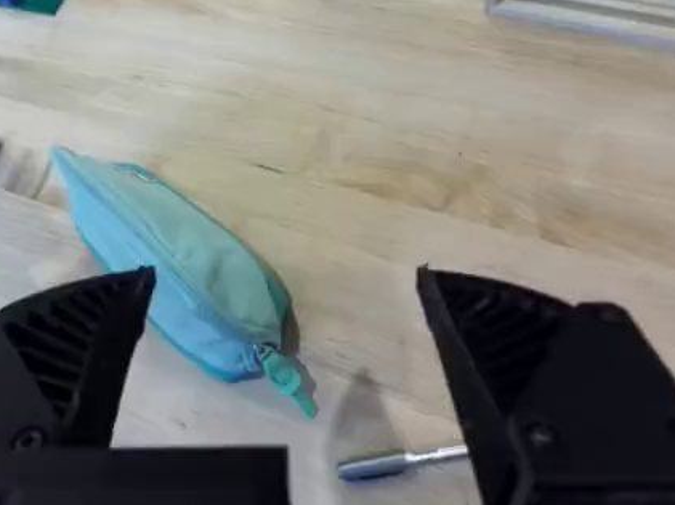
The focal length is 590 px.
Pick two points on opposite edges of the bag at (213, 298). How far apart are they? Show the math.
Physical size ≈ 25.8 cm
Endpoints: (52, 150), (313, 390)
Size in pixels = √((313 − 52)² + (390 − 150)²) = 355 px
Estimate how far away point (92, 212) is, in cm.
41.0
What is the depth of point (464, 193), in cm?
43.2
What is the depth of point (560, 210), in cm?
40.8
